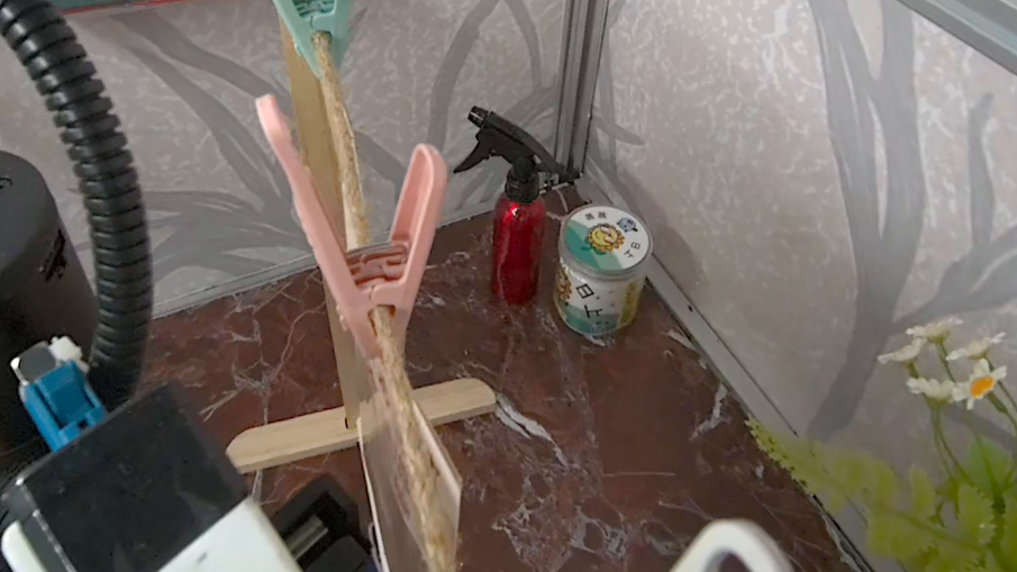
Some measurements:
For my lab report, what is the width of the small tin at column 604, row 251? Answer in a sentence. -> The small tin at column 604, row 251 is roughly 0.075 metres across.
